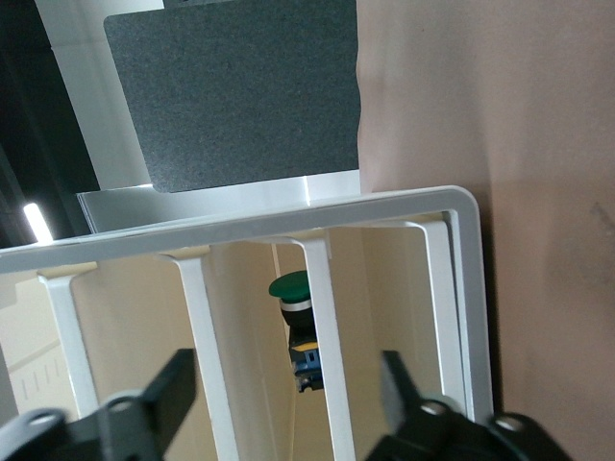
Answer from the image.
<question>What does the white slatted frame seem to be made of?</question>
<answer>Plastic</answer>
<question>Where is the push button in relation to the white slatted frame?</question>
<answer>Inside it, between the slats</answer>
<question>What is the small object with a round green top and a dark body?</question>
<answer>It is a push-button switch.</answer>
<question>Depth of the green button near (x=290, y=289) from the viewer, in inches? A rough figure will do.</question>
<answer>10</answer>
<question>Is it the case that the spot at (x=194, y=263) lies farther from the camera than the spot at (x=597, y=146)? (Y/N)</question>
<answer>Y</answer>
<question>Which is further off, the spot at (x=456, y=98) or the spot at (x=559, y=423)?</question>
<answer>spot at (x=456, y=98)</answer>
